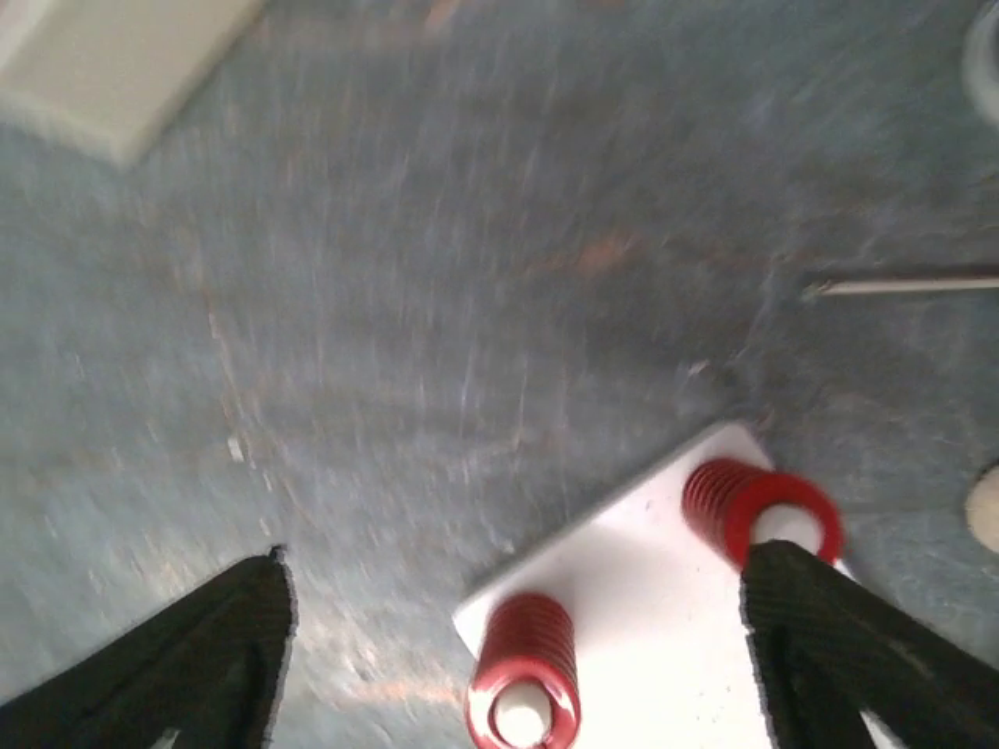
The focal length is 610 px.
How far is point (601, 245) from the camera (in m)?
0.22
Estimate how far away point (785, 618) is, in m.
0.08
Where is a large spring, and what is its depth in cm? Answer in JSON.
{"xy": [522, 706], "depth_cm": 14.7}
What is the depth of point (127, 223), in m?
0.24
